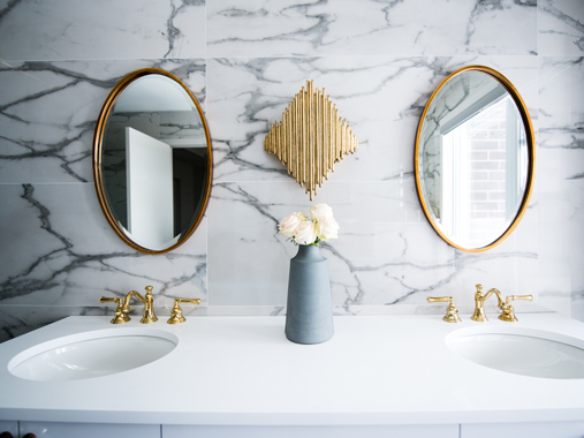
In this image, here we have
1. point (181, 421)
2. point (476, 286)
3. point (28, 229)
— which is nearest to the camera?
point (181, 421)

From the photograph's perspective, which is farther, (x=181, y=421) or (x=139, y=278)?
(x=139, y=278)

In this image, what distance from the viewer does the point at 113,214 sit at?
1.24 meters

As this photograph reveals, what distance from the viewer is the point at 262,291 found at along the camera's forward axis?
121 centimetres

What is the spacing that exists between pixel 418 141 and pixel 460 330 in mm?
693

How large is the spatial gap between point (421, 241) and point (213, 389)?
2.84ft

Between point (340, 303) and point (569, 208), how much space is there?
963 millimetres

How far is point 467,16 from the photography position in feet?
3.72

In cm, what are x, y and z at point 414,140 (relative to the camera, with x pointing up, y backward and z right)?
(30, -116, 47)

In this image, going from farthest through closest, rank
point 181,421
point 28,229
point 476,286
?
point 28,229
point 476,286
point 181,421

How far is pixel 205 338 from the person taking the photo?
3.36 ft

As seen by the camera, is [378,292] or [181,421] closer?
[181,421]

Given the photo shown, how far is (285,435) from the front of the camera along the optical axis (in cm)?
67

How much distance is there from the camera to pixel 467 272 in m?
1.16

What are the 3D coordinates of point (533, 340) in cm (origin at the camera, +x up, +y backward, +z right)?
(-42, -100, 83)

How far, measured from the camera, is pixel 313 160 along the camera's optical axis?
115cm

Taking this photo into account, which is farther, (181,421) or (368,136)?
(368,136)

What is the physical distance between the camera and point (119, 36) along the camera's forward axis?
124 centimetres

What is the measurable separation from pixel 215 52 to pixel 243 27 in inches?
5.6

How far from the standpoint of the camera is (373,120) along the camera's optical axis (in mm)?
1167

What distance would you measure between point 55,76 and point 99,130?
29 centimetres

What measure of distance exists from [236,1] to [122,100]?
579 millimetres

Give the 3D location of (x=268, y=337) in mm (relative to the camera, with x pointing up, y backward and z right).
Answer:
(-386, -1014, -72)
